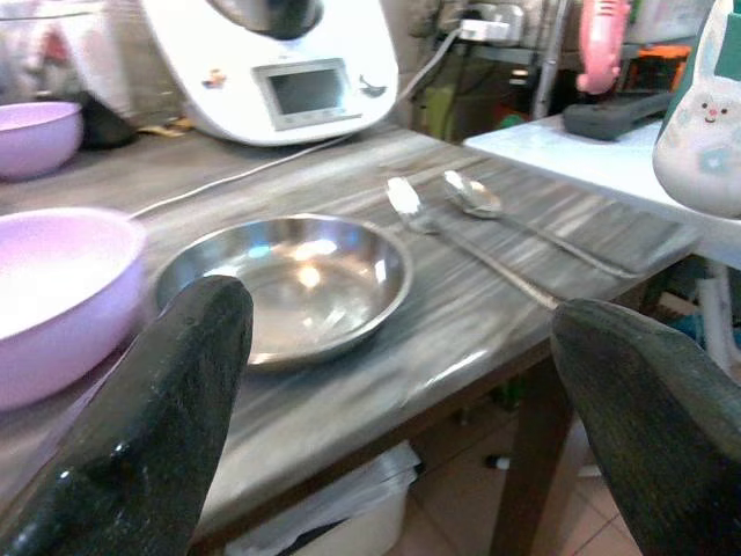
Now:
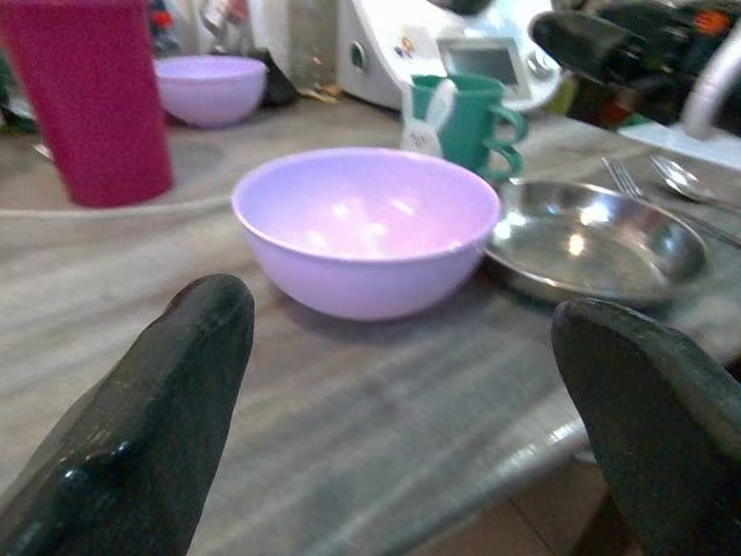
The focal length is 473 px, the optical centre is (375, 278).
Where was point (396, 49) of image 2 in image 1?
[204, 82]
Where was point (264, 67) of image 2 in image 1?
[76, 112]
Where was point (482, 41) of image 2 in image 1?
[305, 64]
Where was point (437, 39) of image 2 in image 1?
[252, 68]
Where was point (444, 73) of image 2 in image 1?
[261, 101]
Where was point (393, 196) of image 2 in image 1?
[89, 258]
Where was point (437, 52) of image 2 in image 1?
[253, 81]
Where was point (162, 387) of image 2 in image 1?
on the gripper
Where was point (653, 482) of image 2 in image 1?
on the gripper
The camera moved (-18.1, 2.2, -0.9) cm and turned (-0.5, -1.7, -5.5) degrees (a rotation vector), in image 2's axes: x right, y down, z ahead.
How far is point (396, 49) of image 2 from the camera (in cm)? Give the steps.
Match in image 1: (204, 82)
Lens distortion: small
Corrected for the turn = (204, 82) rotated by (0.5, 1.7, 5.5) degrees = (239, 64)
Disparity in x = 239 - 396 = -157 px
Pixels from centre = 239 - 375 = -136 px
Depth = (focal length × move right - pixels from centre × move ahead) / disparity = (473 × (-18.1) - (-136) × (-0.9)) / (-157) = (-8561.3 - 122.4) / (-157) = -8683.7 / (-157) = 55.3 cm
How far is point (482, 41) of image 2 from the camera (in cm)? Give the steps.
Match in image 1: (305, 64)
Lens distortion: small
Corrected for the turn = (305, 64) rotated by (0.5, 1.7, 5.5) degrees = (340, 55)
Disparity in x = 340 - 482 = -142 px
Pixels from centre = 340 - 375 = -35 px
Depth = (focal length × move right - pixels from centre × move ahead) / disparity = (473 × (-18.1) - (-35) × (-0.9)) / (-142) = (-8561.3 - 31.5) / (-142) = -8592.8 / (-142) = 60.5 cm
